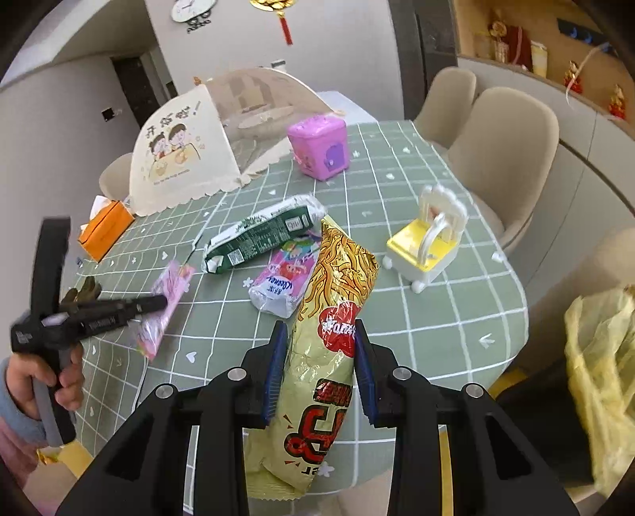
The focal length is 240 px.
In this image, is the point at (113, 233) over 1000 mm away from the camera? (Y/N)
N
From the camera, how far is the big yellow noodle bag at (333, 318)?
Around 106 mm.
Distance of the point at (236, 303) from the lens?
267 mm, roughly.
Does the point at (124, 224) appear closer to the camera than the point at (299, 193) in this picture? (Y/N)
N
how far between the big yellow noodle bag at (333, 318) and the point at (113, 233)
Estimated: 636 mm.
